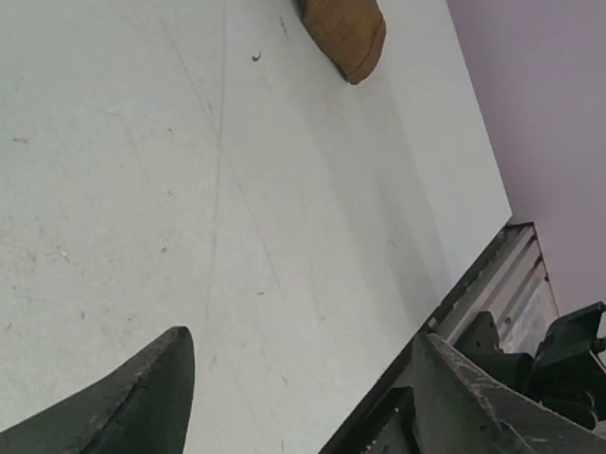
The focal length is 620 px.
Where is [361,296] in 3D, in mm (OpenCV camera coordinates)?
(45, 53, 471)

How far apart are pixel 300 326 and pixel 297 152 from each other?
0.407ft

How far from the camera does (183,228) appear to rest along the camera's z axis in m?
0.35

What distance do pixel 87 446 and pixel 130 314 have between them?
0.24 metres

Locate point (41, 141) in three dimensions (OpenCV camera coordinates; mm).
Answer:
(-122, -39, 293)

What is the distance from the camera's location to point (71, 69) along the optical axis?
1.032ft

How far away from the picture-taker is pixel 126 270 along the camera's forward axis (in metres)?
0.32

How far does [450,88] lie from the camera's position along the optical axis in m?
0.67

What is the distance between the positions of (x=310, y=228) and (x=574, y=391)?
0.23 metres

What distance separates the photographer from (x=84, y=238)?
300 millimetres

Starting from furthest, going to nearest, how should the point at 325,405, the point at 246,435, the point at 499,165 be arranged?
the point at 499,165 → the point at 325,405 → the point at 246,435

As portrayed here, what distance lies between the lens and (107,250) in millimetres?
309

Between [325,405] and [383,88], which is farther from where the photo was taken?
[383,88]

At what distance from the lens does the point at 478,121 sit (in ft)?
2.36

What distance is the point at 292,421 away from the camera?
386mm

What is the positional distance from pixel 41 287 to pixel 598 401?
39.8 centimetres

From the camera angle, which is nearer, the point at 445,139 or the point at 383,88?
the point at 383,88

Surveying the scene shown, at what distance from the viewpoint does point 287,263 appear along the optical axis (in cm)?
41.3

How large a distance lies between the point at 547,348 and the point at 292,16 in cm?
32.7

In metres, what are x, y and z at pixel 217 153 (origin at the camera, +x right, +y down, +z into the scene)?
(-0.052, -0.044, 0.381)

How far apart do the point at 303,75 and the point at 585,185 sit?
0.44 meters

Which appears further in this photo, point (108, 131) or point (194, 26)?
point (194, 26)

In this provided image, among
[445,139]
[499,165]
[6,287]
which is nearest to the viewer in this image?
[6,287]
